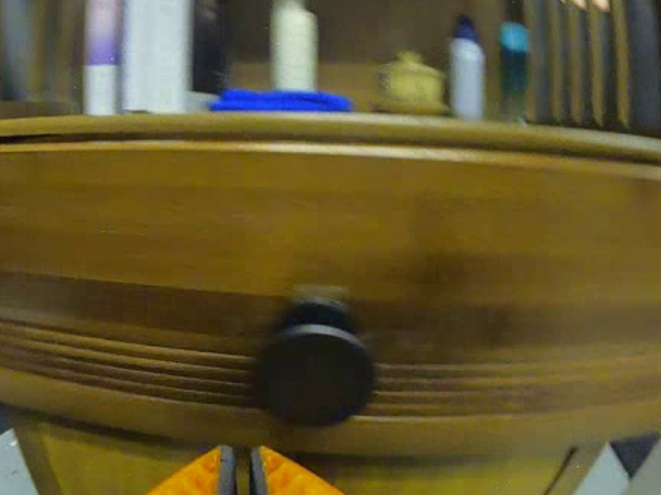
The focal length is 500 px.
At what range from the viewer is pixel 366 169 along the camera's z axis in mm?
143

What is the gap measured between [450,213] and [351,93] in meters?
0.511

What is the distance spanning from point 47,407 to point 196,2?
0.459 metres

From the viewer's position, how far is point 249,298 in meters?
0.161

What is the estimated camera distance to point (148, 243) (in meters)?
0.155

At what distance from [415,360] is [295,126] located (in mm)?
185

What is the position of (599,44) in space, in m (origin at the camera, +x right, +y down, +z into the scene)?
(0.282, -0.226, 0.408)

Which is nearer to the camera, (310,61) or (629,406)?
(629,406)

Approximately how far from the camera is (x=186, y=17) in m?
0.428

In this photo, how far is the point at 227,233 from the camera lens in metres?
0.153

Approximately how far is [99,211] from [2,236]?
4.6 centimetres

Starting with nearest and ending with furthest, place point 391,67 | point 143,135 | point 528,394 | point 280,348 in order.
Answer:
point 280,348 < point 528,394 < point 143,135 < point 391,67

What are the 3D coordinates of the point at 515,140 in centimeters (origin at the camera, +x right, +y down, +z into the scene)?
(11.7, -7.4, 28.8)

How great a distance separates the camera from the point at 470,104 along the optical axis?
50.7 cm

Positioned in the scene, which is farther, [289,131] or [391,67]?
[391,67]

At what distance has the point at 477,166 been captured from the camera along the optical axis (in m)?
0.142

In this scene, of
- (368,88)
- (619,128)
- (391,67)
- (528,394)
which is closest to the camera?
(528,394)

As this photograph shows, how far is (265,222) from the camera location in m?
0.151

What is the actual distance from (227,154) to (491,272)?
0.306ft

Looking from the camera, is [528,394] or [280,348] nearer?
[280,348]

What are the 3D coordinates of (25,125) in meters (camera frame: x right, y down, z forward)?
(-0.210, -0.100, 0.291)

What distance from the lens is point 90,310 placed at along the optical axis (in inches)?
6.53
